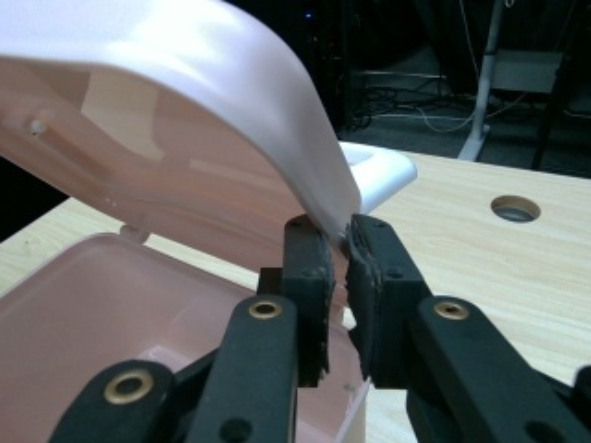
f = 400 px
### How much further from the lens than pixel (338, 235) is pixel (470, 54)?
About 169 cm

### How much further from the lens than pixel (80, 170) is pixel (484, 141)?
About 151 cm

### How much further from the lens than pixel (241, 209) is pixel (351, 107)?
About 173 cm

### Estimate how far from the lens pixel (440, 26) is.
About 183 cm

